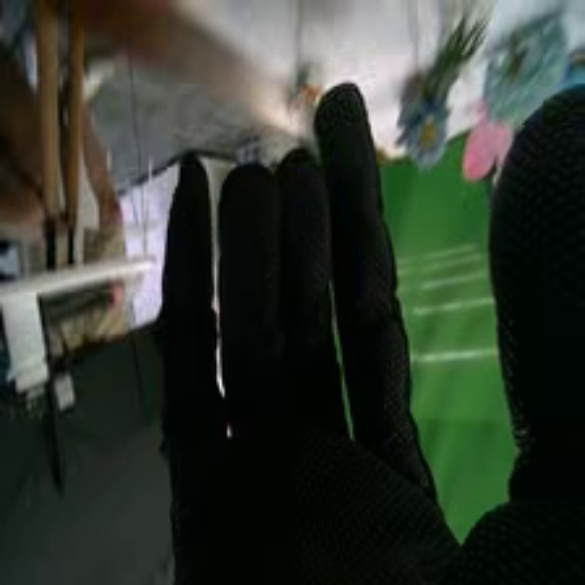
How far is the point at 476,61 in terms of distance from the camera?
0.201 m

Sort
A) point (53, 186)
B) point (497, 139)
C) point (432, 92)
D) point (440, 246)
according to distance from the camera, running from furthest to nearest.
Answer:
point (440, 246) > point (53, 186) > point (497, 139) > point (432, 92)

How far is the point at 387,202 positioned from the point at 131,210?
2341 millimetres

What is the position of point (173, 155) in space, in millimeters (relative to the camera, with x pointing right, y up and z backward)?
(-940, 587, -2271)

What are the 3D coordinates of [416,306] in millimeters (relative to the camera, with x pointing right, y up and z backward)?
(560, -43, -1361)

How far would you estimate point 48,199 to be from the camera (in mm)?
578

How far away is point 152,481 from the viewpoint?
2.537 ft

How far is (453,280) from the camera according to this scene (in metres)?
1.291

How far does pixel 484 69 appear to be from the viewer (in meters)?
0.220

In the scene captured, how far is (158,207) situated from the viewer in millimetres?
2635

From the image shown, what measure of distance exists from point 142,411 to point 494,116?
2.706 feet

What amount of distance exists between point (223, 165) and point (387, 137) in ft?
8.281

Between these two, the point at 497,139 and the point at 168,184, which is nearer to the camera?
the point at 497,139

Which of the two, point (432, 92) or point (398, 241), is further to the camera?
point (398, 241)

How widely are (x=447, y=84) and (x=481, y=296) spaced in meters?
1.263

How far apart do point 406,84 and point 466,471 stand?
1.433 meters

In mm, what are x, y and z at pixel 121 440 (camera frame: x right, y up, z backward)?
(-430, -208, -725)

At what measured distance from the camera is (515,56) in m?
0.182

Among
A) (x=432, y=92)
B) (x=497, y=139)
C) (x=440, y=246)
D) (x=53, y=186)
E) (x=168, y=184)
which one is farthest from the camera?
(x=168, y=184)

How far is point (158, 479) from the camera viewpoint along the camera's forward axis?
784mm

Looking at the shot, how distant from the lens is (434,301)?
4.354ft

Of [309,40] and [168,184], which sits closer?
[309,40]
